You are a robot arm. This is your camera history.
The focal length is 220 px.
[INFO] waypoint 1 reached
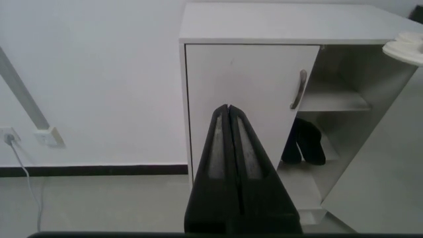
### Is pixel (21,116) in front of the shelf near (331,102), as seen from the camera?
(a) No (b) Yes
(a) No

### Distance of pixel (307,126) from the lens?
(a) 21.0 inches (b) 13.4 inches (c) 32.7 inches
(c) 32.7 inches

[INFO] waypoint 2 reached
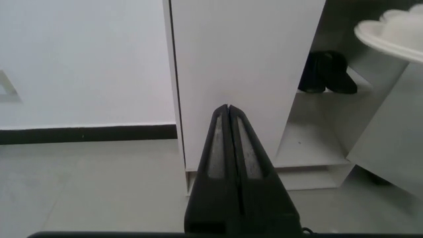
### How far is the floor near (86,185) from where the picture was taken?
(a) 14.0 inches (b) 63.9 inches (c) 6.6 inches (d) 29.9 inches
(d) 29.9 inches

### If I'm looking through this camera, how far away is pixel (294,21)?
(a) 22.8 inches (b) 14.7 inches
(b) 14.7 inches

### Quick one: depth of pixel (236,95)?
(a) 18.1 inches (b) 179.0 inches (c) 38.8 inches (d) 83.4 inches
(a) 18.1 inches

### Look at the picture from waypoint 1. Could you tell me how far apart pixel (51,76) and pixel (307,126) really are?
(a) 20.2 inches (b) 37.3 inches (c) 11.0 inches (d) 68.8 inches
(b) 37.3 inches

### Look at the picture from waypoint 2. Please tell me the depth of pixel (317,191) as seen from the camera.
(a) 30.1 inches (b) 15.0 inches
(a) 30.1 inches

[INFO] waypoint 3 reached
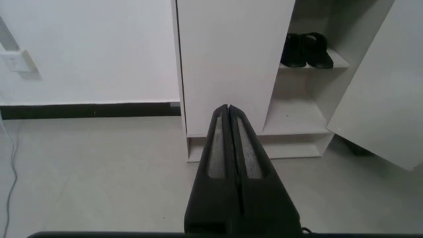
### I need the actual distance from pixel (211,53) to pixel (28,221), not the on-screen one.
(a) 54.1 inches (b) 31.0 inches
(b) 31.0 inches

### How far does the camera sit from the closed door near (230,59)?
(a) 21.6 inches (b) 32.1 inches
(a) 21.6 inches

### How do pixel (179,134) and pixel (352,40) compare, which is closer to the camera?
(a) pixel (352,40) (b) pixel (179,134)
(a) pixel (352,40)

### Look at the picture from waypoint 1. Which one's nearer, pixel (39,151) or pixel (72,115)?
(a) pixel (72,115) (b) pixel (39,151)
(a) pixel (72,115)

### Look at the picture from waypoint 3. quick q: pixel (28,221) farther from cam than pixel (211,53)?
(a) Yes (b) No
(a) Yes

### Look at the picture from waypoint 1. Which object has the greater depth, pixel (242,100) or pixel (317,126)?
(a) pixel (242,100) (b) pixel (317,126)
(b) pixel (317,126)

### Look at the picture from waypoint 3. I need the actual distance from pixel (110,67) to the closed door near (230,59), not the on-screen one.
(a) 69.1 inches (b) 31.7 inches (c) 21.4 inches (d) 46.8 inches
(c) 21.4 inches

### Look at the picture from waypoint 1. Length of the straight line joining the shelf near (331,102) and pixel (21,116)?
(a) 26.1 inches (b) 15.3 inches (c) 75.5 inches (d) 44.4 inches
(d) 44.4 inches

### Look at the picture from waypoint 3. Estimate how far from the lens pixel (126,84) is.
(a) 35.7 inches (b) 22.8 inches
(a) 35.7 inches

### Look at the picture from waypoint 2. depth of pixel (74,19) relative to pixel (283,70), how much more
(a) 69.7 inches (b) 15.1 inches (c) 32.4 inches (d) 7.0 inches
(d) 7.0 inches

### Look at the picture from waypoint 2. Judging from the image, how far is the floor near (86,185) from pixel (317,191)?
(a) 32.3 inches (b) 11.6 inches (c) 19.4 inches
(a) 32.3 inches

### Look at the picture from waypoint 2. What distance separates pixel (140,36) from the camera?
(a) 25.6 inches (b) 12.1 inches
(a) 25.6 inches

